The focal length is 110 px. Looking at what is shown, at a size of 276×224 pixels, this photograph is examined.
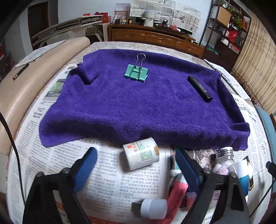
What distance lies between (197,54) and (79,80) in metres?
2.255

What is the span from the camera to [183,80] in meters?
0.218

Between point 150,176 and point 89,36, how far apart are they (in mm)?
2210

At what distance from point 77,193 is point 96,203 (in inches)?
0.96

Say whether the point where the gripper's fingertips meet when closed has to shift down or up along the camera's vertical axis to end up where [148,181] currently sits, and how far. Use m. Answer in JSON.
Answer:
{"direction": "down", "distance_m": 0.035}

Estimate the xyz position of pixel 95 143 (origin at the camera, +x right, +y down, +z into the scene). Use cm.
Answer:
(-5.2, 3.0, 12.4)

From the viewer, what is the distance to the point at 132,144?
0.103 metres

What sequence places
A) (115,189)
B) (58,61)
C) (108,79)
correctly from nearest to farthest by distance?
(115,189), (108,79), (58,61)

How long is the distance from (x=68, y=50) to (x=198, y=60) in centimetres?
51.9

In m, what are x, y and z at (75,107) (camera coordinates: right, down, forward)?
(-0.083, -0.017, 0.125)

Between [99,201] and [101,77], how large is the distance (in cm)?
20.4

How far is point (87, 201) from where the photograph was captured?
8.2cm

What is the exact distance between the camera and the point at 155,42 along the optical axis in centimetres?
150.5

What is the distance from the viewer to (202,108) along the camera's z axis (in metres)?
0.174

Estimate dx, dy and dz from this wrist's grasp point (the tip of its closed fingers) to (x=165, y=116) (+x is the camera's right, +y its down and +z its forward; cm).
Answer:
(4.3, -3.9, 2.2)

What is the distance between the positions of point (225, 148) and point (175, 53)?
0.407m

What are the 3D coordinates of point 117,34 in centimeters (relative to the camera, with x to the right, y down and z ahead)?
(-33.5, -153.2, 142.1)

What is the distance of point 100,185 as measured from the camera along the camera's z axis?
0.317 ft

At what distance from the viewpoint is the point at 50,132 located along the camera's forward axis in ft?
0.356

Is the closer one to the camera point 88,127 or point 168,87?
point 88,127

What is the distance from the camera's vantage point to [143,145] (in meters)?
0.100

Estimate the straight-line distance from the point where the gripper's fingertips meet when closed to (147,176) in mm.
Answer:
39

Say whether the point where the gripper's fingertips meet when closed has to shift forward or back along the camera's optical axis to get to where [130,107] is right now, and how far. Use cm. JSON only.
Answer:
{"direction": "forward", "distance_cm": 2.6}

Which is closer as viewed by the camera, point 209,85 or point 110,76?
point 110,76

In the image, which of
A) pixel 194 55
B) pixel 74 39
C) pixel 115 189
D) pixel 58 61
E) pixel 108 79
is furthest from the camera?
pixel 194 55

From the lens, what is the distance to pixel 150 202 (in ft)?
0.252

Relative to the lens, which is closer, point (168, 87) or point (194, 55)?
point (168, 87)
